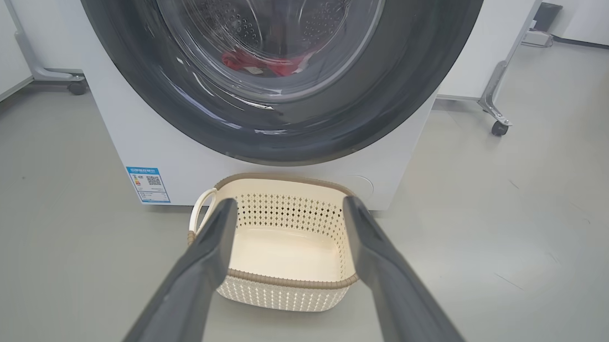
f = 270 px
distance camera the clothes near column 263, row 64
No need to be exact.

In camera coordinates, the clothes near column 263, row 64 has a depth of 47 cm.

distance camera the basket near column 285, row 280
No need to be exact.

In camera coordinates, the basket near column 285, row 280 has a depth of 36 cm.

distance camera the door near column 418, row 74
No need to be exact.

In camera coordinates, the door near column 418, row 74 has a depth of 34 cm.

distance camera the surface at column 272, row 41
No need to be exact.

In camera coordinates, the surface at column 272, row 41 has a depth of 46 cm.

